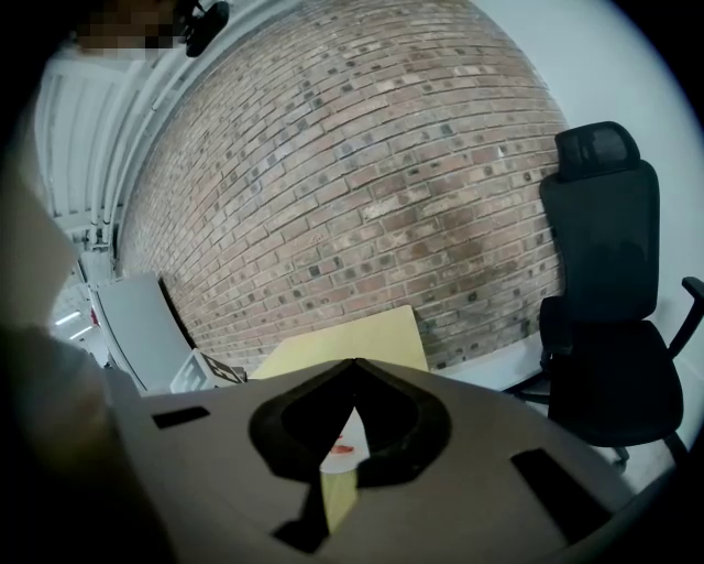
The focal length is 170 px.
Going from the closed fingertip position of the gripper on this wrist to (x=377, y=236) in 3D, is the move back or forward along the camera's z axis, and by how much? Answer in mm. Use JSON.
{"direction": "forward", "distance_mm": 445}

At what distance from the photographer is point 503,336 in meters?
0.56

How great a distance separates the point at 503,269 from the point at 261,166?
3.345 ft

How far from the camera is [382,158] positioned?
0.47 m

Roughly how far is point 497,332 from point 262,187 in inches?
45.53

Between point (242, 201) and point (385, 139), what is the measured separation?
24.21 inches

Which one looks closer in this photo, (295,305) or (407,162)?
(407,162)

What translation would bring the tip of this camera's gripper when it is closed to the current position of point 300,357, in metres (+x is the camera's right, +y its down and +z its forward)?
(-0.177, 0.231, 0.427)

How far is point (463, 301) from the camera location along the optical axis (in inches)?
21.96

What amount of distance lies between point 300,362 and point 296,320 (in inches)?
9.78

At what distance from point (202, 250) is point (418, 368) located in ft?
3.60

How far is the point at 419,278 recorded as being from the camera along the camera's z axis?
0.57 m

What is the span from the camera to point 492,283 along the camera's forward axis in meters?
0.52

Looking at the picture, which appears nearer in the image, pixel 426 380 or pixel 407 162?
pixel 426 380

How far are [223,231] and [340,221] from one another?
0.58m

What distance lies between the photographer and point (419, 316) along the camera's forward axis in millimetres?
607

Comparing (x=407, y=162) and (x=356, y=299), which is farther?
(x=356, y=299)

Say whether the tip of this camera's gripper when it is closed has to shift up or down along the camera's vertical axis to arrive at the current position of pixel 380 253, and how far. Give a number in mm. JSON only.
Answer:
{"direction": "up", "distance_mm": 133}

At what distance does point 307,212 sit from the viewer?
0.57m

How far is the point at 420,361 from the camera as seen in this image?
0.32m

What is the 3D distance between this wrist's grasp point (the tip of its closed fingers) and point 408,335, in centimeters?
36.9

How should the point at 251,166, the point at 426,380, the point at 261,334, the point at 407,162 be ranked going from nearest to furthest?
the point at 426,380, the point at 407,162, the point at 251,166, the point at 261,334

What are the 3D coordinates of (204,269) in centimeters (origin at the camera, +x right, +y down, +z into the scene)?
(-84.7, -4.2, 75.1)

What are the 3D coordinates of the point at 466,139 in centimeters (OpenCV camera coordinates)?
(38.4, -46.4, 39.5)

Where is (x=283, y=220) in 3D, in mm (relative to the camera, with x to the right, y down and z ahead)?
(-270, -216, 593)

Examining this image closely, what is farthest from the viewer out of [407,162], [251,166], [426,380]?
[251,166]

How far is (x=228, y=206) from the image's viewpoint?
616mm
